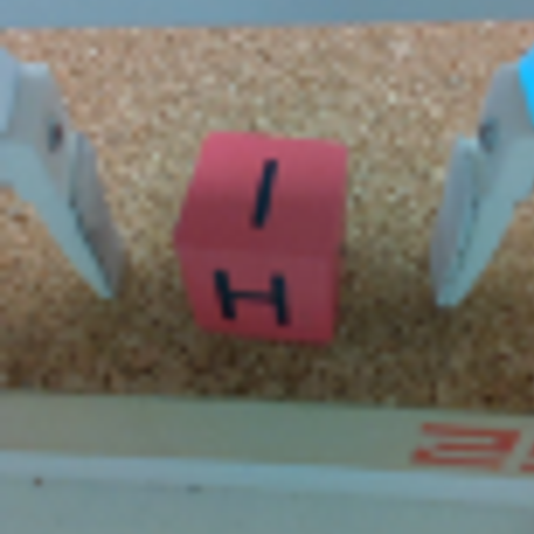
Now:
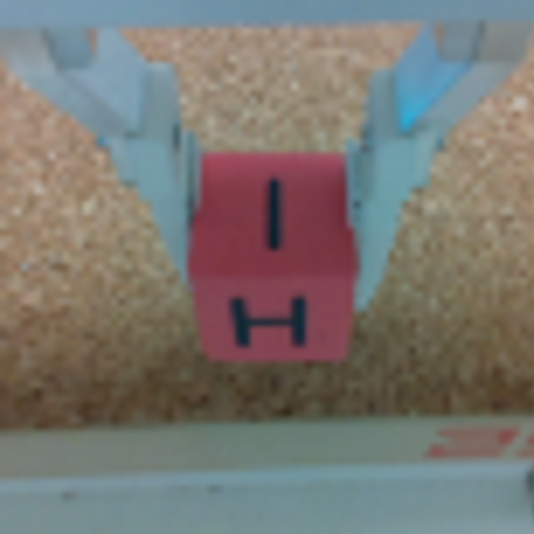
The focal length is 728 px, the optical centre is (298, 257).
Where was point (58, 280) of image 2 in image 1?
[16, 232]
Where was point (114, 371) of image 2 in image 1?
[57, 329]
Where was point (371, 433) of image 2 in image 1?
[343, 424]
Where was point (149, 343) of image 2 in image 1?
[100, 302]
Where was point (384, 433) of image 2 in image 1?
[359, 426]
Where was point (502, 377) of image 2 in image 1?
[500, 369]
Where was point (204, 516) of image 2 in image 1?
[179, 516]
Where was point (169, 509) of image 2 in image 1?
[143, 505]
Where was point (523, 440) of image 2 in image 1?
[525, 448]
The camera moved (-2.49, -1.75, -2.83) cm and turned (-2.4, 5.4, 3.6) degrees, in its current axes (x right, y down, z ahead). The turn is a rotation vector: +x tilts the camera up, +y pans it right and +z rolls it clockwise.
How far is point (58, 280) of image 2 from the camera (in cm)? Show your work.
In image 1: (16, 232)
Lens distortion: small
With the camera's turn undone = (16, 232) rotated by (2.4, -5.4, -3.6) degrees = (-69, 220)
Parallax in x = -69 - 58 = -127 px
Pixels from centre = -69 - 298 = -367 px
Depth = (focal length * move right - pixels from centre * move ahead) / parallax = (728 * (-2.49) - (-367) * (-2.83)) / (-127) = (-1812.72 - 1038.61) / (-127) = -2851.33 / (-127) = 22.5 cm
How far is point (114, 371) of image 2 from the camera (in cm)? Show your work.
In image 1: (57, 329)
Lens distortion: small
With the camera's turn undone = (57, 329) rotated by (2.4, -5.4, -3.6) degrees = (-16, 318)
Parallax in x = -16 - 114 = -130 px
Pixels from centre = -16 - 298 = -314 px
Depth = (focal length * move right - pixels from centre * move ahead) / parallax = (728 * (-2.49) - (-314) * (-2.83)) / (-130) = (-1812.72 - 888.62) / (-130) = -2701.34 / (-130) = 20.8 cm
